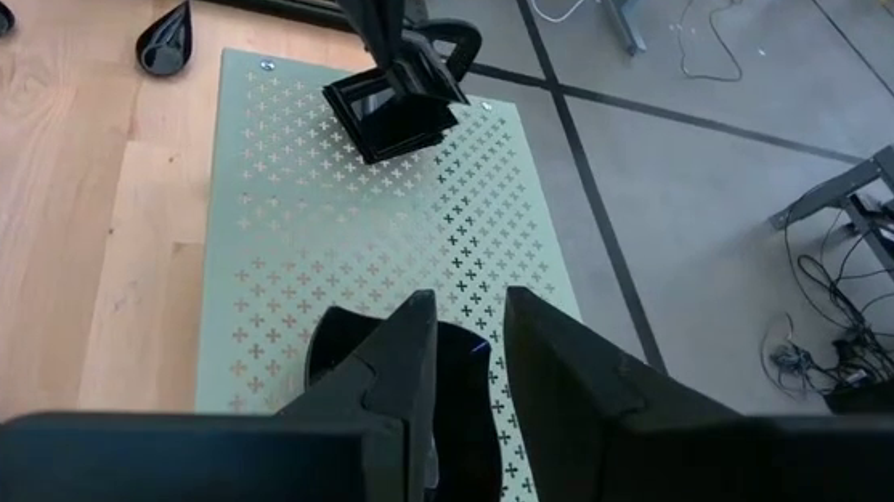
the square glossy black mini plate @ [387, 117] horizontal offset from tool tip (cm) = 2.8 left
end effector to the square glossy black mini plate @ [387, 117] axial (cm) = 24.1
